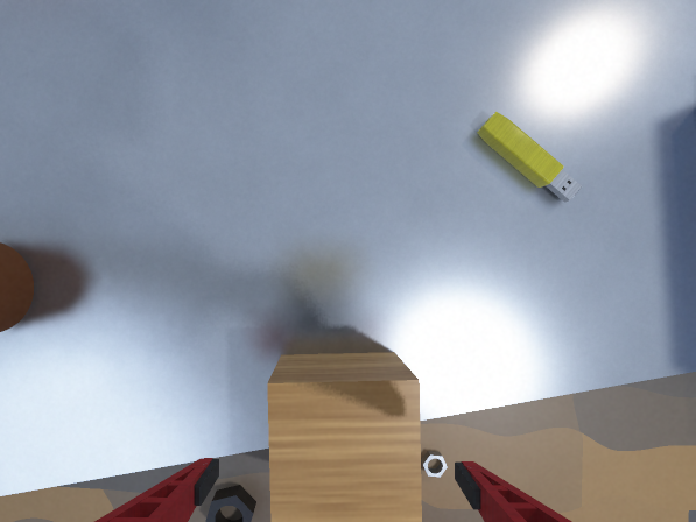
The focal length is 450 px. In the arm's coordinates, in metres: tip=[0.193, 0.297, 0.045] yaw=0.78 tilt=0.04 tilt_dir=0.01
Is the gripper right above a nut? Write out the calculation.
Nut: pixel (438, 468)
Spot straight below the gripper: (333, 428)
Error right in the picture ≈ 0.050 m
Error up in the picture ≈ -0.037 m
Picture right, in the arm's axes = (cos(yaw), sin(yaw)) = (cos(0.78), sin(0.78)) = (0.711, 0.703)
Picture up, in the arm's axes = (-sin(yaw), cos(yaw)) = (-0.703, 0.711)
Move = error right × picture right + error up × picture up = 0.050 × (0.711, 0.703) + (-0.037) × (-0.703, 0.711) = (0.062, 0.009) m
Target = tip + move = (0.193, 0.297) + (0.062, 0.009) = (0.255, 0.306) m
Length of the move = √(0.062² + 0.009²) = 0.063 m
Lined up (within 0.02 m)? 0.063 ≥ 0.02, so no
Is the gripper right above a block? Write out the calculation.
Block: pixel (344, 444)
Spot straight below the gripper: (333, 428)
Error right in the picture ≈ 0.004 m
Error up in the picture ≈ -0.006 m
Picture right, in the arm's axes = (cos(yaw), sin(yaw)) = (cos(0.78), sin(0.78)) = (0.711, 0.703)
Picture up, in the arm's axes = (-sin(yaw), cos(yaw)) = (-0.703, 0.711)
Move = error right × picture right + error up × picture up = 0.004 × (0.711, 0.703) + (-0.006) × (-0.703, 0.711) = (0.007, -0.001) m
Target = tip + move = (0.193, 0.297) + (0.007, -0.001) = (0.200, 0.296) m
Length of the move = √(0.007² + (-0.001)²) = 0.007 m
Lined up (within 0.02 m)? 0.007 < 0.02, so yes
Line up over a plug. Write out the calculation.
Plug: pixel (527, 156)
Spot straight below the gripper: (333, 428)
Error right in the picture ≈ 0.085 m
Error up in the picture ≈ 0.103 m
Picture right, in the arm's axes = (cos(yaw), sin(yaw)) = (cos(0.78), sin(0.78)) = (0.711, 0.703)
Picture up, in the arm's axes = (-sin(yaw), cos(yaw)) = (-0.703, 0.711)
Move = error right × picture right + error up × picture up = 0.085 × (0.711, 0.703) + 0.103 × (-0.703, 0.711) = (-0.012, 0.133) m
Target = tip + move = (0.193, 0.297) + (-0.012, 0.133) = (0.181, 0.430) m
Length of the move = √((-0.012)² + 0.133²) = 0.134 m
Lined up before the move (within 0.02 m)? 0.134 ≥ 0.02, so no
